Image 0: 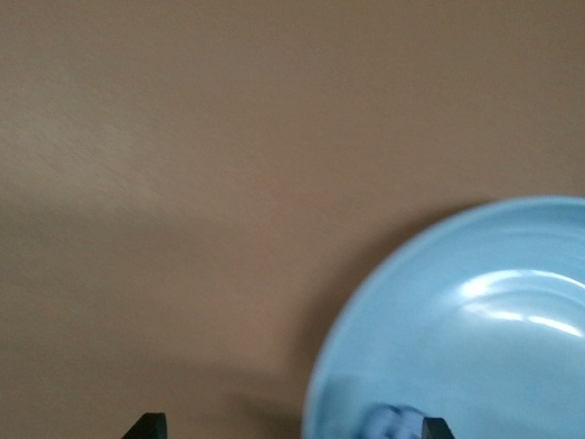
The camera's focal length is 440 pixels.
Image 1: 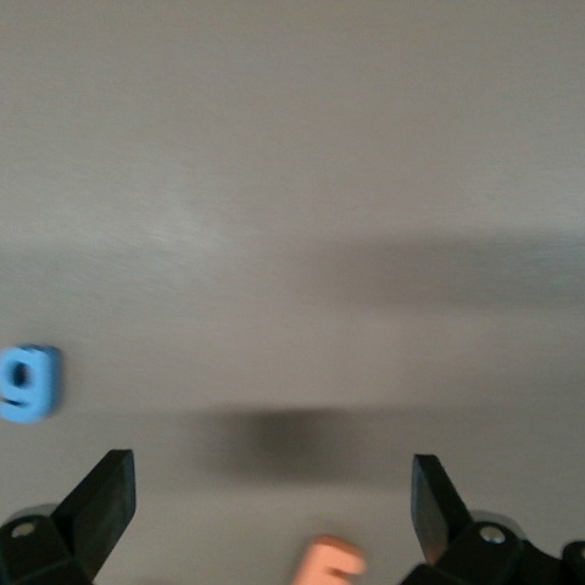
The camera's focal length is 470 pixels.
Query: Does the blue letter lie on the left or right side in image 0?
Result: Right.
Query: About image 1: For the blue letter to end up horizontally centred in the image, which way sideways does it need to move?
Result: Right.
